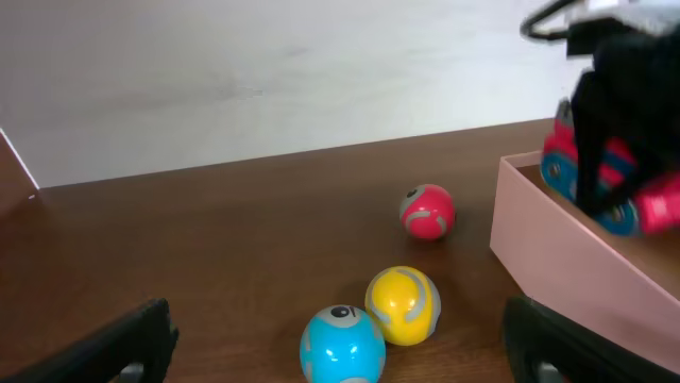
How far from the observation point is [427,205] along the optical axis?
13.74 inches

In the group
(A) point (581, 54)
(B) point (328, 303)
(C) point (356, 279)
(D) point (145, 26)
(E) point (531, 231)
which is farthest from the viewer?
(D) point (145, 26)

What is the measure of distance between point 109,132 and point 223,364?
498mm

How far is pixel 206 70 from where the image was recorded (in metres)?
0.550

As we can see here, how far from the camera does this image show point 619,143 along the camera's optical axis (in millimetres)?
190

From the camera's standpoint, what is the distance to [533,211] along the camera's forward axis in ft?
0.879

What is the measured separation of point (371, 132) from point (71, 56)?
49.2cm

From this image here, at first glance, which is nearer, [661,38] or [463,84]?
[661,38]

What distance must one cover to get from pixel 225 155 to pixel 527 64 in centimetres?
54.1

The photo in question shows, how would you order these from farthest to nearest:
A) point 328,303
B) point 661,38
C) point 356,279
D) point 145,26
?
point 145,26
point 356,279
point 328,303
point 661,38

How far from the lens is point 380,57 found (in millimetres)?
556

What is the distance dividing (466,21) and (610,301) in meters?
0.471

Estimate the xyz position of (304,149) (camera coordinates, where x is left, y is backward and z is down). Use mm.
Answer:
(68, -622, -77)

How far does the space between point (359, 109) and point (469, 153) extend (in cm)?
19.5

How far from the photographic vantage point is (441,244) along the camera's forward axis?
1.211 feet

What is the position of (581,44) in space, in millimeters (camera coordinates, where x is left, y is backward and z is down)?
(-159, -226, -98)

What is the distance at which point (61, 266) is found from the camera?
42.4 centimetres

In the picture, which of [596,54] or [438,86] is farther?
[438,86]

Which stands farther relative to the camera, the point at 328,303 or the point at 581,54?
the point at 328,303

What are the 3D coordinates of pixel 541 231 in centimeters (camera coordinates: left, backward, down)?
(-15.3, -26.3, 3.0)

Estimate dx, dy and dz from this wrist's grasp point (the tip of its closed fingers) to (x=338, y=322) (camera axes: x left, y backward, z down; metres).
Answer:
(0.001, -0.132, 0.052)

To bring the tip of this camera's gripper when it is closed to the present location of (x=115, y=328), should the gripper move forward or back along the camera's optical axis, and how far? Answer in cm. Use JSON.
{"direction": "back", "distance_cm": 2.2}

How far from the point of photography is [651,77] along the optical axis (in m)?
0.161

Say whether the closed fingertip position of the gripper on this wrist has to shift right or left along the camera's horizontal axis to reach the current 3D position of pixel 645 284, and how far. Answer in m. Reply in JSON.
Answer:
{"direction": "right", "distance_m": 0.161}

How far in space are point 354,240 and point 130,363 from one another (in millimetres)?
322

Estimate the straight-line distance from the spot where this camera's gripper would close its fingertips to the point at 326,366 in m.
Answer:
0.142

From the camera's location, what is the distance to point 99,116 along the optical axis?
0.576m
